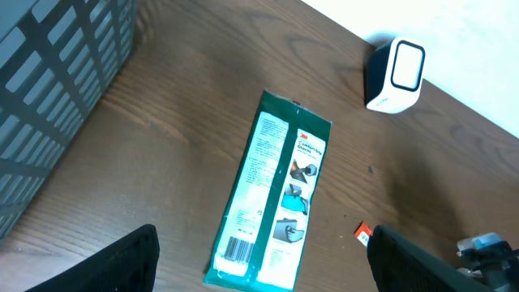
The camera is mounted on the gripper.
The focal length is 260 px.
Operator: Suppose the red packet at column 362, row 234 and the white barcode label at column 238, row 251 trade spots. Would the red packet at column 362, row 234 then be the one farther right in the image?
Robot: no
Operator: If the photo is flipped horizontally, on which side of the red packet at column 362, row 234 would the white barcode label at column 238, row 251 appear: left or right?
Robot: right
